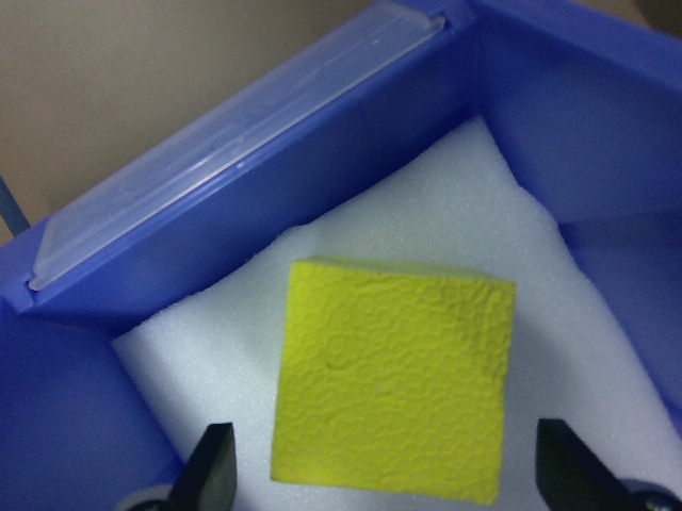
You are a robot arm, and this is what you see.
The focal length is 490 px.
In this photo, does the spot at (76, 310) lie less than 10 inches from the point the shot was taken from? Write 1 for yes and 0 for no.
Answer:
1
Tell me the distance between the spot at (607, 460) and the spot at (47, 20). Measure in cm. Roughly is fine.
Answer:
About 30 centimetres.
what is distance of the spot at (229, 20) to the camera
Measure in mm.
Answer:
About 222 millimetres.
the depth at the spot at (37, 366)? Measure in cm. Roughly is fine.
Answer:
About 16 centimetres.
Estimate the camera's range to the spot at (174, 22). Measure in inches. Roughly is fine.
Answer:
About 9 inches.
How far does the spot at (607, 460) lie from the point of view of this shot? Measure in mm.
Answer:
About 184 millimetres.
